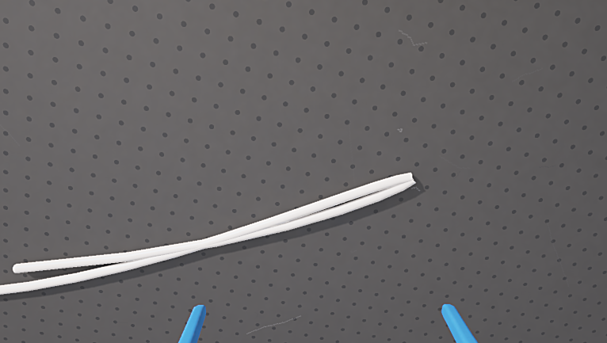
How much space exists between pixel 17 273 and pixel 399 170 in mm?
173

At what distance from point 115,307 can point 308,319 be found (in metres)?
0.091

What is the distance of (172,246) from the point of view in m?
0.151

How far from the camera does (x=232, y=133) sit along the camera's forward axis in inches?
5.37

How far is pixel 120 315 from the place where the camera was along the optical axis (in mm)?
167

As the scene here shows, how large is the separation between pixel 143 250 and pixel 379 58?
124 millimetres

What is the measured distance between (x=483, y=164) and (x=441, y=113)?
0.096ft

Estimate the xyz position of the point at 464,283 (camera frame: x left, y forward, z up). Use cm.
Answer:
(-7.6, 16.6, -5.2)

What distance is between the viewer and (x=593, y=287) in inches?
6.66

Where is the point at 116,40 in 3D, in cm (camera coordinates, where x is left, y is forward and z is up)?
(6.5, 12.3, 4.6)

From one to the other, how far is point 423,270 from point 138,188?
0.130 metres

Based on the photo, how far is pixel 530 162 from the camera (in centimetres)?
14.5

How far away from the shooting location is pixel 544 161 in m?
0.145

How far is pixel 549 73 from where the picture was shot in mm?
132

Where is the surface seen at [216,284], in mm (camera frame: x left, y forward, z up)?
(40, 162, -52)

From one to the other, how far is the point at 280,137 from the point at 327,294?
0.079 m

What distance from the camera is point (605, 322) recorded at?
0.177 meters

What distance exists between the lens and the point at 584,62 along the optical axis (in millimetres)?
131
